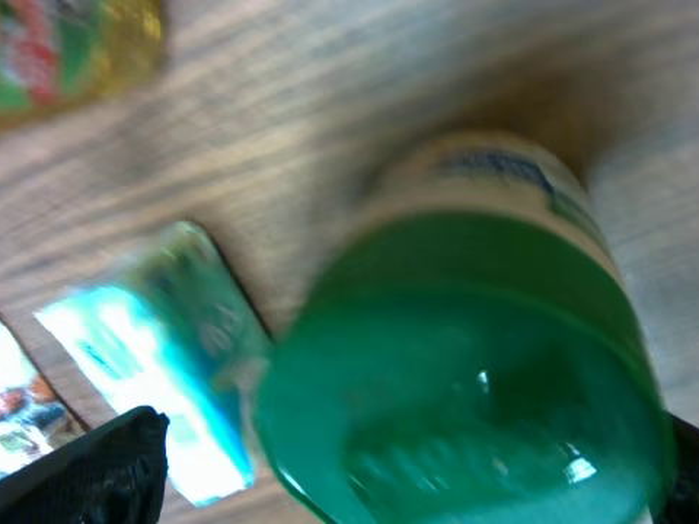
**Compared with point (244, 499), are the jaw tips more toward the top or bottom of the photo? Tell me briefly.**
The jaw tips are closer to the top edge than point (244, 499).

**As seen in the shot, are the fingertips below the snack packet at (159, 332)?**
Yes.

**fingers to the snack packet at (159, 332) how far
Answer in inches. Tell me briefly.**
My estimate: 3.1 in.

